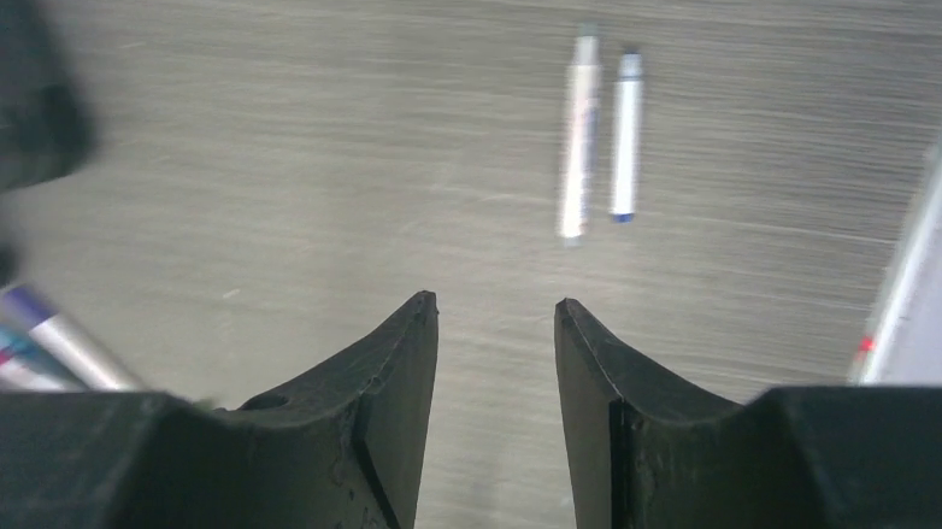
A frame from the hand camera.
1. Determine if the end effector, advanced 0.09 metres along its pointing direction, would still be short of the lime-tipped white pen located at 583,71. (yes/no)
Yes
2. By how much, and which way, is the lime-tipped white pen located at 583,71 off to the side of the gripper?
Right by 0.042 metres
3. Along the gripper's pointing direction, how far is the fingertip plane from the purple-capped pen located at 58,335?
About 0.098 metres
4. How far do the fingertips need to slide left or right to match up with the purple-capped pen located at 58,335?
Left by 0.302 metres
